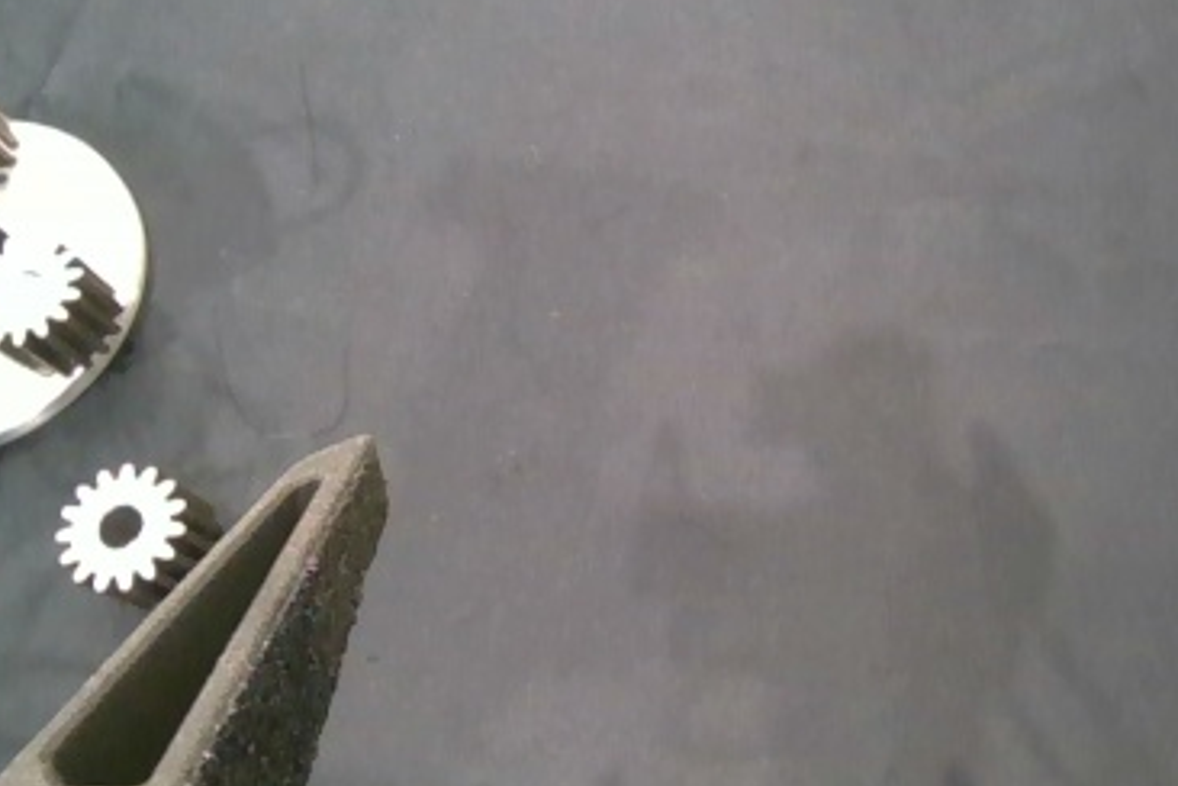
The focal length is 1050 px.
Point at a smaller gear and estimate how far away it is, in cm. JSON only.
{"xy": [136, 533], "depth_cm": 34.0}
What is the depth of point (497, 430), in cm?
36.1
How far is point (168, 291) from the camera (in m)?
0.39
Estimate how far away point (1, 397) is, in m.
0.37
